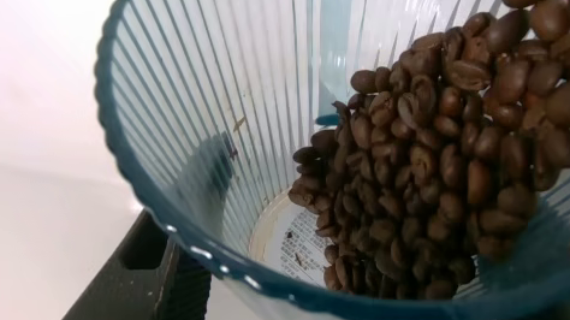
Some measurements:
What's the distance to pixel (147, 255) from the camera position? Roughly 84 mm.
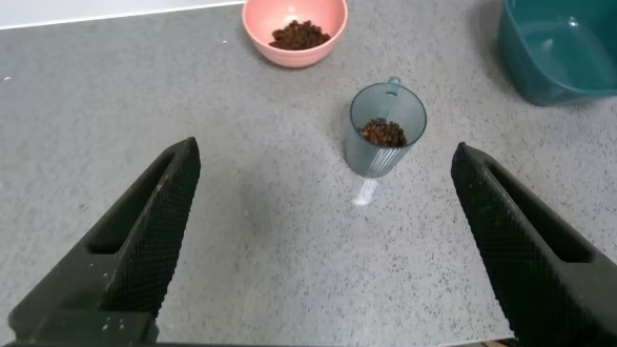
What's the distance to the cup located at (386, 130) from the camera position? Roughly 443 mm.
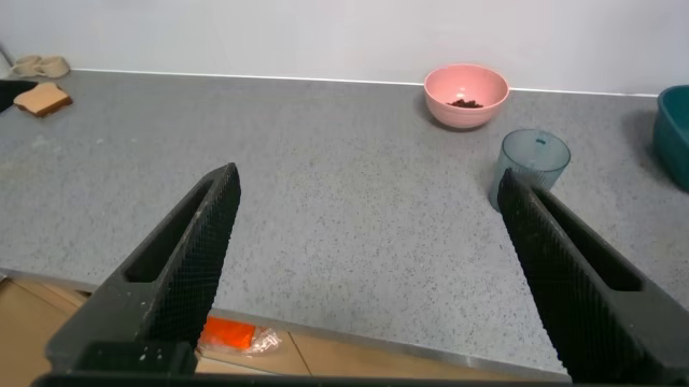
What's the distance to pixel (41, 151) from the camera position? Roughly 717 mm.
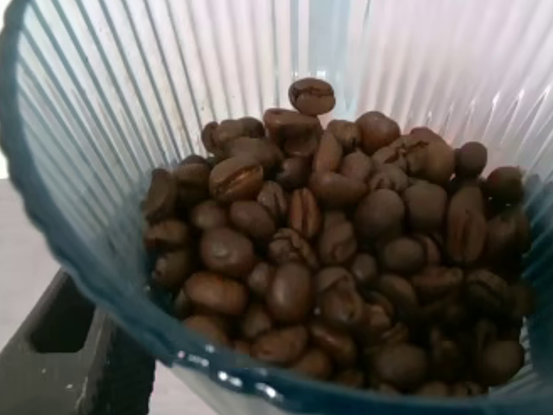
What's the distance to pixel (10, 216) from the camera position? Roughly 514 mm.
